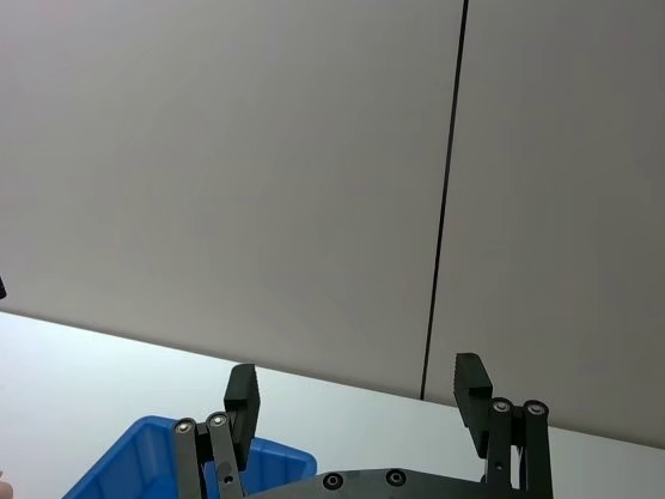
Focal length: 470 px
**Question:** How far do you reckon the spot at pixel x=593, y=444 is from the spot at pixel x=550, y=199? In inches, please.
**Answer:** 11.0 in

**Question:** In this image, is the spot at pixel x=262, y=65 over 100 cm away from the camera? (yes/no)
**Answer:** no

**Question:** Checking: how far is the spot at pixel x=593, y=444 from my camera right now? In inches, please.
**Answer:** 19.8 in

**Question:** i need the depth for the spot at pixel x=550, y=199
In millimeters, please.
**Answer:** 445 mm

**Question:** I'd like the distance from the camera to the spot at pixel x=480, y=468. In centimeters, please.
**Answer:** 47.8 cm

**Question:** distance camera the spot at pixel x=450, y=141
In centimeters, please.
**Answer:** 45.8 cm

